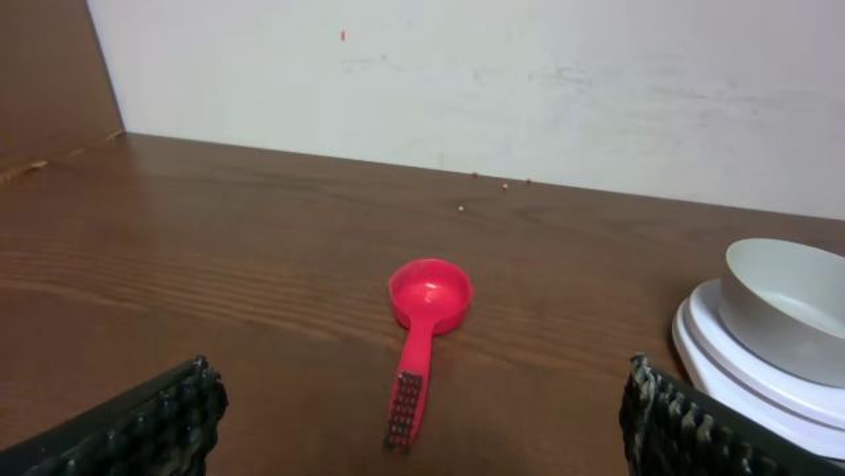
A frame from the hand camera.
- Tell the distance of the fingers tips to the red scoop. Measure in cm. A rough figure will do.
- approx 26 centimetres
- How far must the jaws travel forward to reach the level of the bowl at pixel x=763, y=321? Measure in cm. A rough figure will do.
- 15 centimetres ahead.
- My fingers vs the bowl: how far apart, left to right? Measure in cm. A rough figure will do.
- 21 centimetres to the right.
